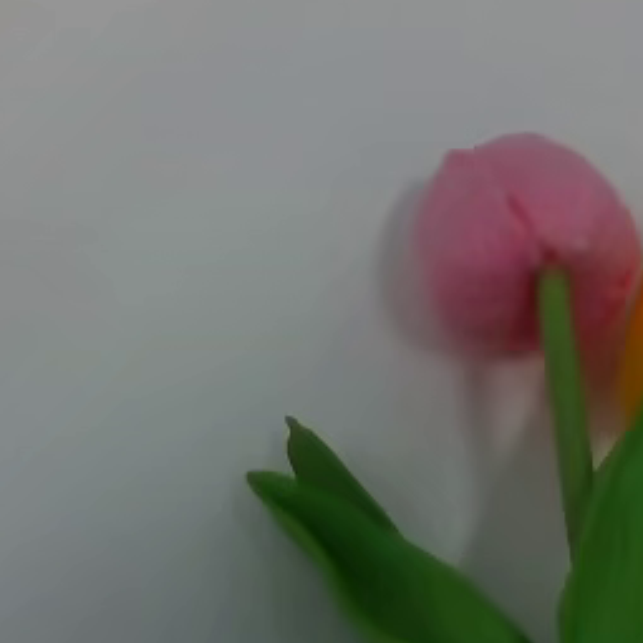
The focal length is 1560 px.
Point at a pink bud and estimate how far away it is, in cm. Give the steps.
Position in the image: (520, 205)
Edge pixels: (419, 257), (633, 224)
Size in the image = √((633 - 419)² + (257 - 224)²) = 217 px
True size ≈ 3.3 cm
Depth = focal length · true size / size in the image = 1560 · 3.3 / 217 = 23.7 cm
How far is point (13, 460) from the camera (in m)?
0.254
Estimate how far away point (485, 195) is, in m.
0.247
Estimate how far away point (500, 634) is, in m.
0.212
